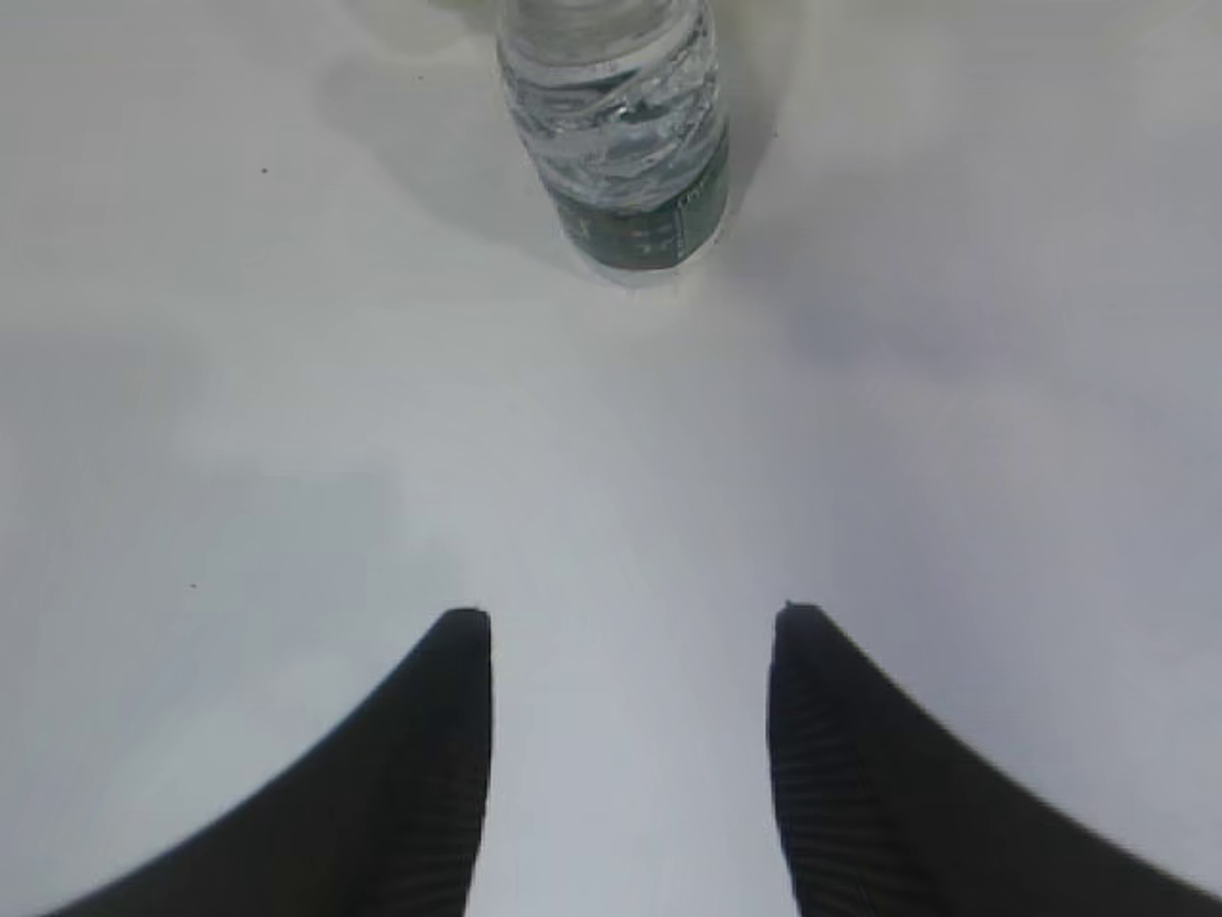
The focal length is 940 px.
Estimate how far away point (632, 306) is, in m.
0.344
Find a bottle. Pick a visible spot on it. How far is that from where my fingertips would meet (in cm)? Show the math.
Where the fingertips would meet: pixel (630, 673), depth ≈ 12.0 cm
Bottle: pixel (617, 109), depth ≈ 22.4 cm
Ahead = object depth - fingertip depth = 22.4 - 12.0 = 10.4 cm
Right of the fingertips ≈ -0.1 cm
Down from the fingertips ≈ -10.7 cm
Total distance = √(ahead² + right² + down²) = √(10.4² + (-0.1)² + (-10.7)²) = 14.9 cm
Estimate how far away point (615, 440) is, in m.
0.336
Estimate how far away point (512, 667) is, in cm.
32.8
